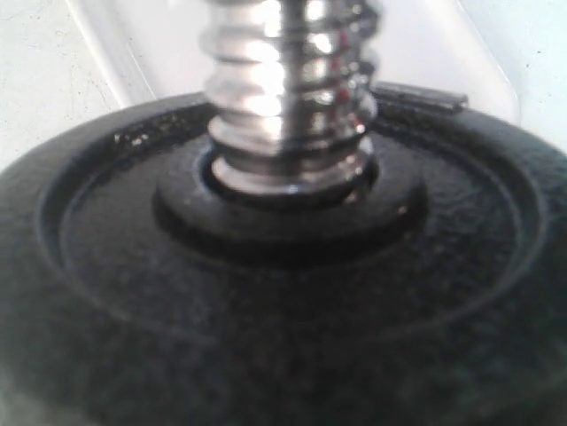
The surface at (560, 19) is less than 4 inches from camera, true? Answer yes or no.
No
From this vantage point, how far off is the surface at (150, 87) (inches)?
9.5 inches
What's the distance from my viewpoint to the surface at (187, 20) (inches)?
9.8 inches
Depth of the surface at (42, 134) from the viewer (inches)?
9.2 inches
distance from camera to the surface at (395, 26) (inches)?
9.9 inches
From where this photo was taken, how far away is the surface at (509, 78) (inches)?
9.7 inches
